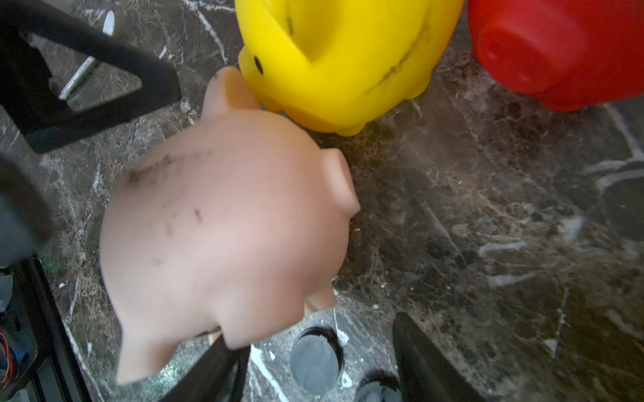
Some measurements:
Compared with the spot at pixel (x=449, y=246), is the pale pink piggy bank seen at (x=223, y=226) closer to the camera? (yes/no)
Yes.
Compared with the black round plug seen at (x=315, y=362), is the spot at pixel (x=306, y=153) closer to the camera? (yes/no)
Yes.
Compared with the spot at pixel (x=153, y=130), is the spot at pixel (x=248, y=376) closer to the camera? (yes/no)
Yes.
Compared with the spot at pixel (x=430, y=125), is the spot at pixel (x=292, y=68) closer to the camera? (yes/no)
Yes.
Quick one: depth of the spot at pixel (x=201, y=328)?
7.9 cm.
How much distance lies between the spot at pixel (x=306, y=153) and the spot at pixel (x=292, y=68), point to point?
3.6 cm.
